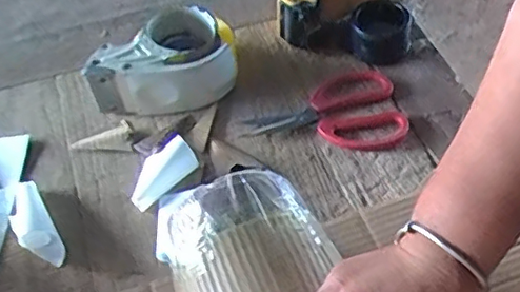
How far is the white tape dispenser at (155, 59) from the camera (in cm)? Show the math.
Edges: (82, 69), (238, 68)
Physical span ~ 18.3 cm
Apparent span = sqrt((238 - 82)**2 + (69 - 68)**2) = 156 px
Focal length ~ 620 px
Depth = focal length * physical span / apparent span = 620 * 18.3 / 156 = 72.7 cm
